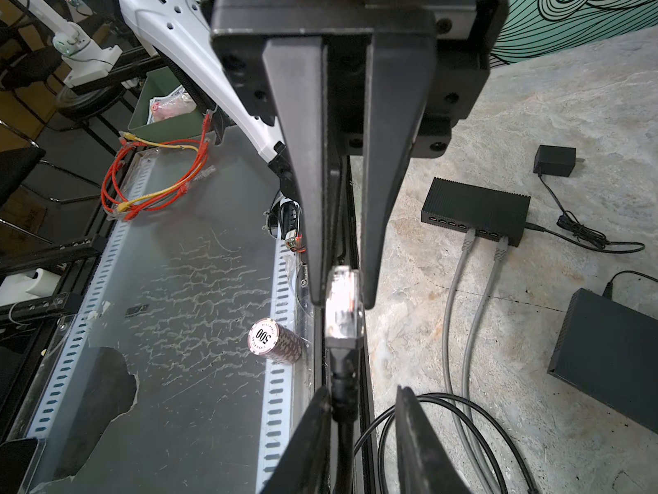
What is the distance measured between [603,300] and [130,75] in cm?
135.2

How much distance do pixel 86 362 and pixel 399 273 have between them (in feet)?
1.697

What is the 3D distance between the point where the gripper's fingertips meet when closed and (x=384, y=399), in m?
0.276

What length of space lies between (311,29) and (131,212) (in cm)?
66.5

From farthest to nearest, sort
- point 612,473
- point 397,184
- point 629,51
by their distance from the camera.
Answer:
point 629,51
point 612,473
point 397,184

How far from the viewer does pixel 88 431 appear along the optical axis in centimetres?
44.1

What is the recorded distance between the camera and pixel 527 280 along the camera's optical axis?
0.339 m

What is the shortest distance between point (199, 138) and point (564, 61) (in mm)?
809

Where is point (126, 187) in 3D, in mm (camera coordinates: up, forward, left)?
(130, 703, 461)

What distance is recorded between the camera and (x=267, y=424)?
363mm

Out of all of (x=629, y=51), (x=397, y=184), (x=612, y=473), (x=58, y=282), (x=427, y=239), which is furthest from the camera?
(x=58, y=282)

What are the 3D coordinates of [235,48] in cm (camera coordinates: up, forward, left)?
(6.0, 9.3, 2.9)

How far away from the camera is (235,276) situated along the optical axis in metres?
0.484

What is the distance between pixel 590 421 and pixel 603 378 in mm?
46

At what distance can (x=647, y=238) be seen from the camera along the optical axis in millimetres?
313

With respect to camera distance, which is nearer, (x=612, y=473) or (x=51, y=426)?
(x=612, y=473)

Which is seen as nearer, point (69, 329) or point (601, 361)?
point (601, 361)

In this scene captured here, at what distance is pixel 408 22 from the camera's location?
79mm

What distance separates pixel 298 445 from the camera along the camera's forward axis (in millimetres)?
65

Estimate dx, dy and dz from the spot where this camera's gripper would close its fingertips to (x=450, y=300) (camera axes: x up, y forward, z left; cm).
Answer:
(-1.7, 25.8, -15.2)

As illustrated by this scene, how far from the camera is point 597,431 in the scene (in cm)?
25.5

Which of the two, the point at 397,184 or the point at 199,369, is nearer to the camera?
the point at 397,184

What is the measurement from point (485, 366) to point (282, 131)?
34.5 cm

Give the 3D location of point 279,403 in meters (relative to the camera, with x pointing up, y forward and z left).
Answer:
(-0.187, 0.370, 0.061)

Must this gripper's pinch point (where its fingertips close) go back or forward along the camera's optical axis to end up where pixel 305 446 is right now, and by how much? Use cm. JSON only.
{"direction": "back", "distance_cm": 3.0}

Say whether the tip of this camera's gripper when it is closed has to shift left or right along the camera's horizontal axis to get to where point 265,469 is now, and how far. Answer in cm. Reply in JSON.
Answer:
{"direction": "left", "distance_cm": 8.2}

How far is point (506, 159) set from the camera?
0.431 metres
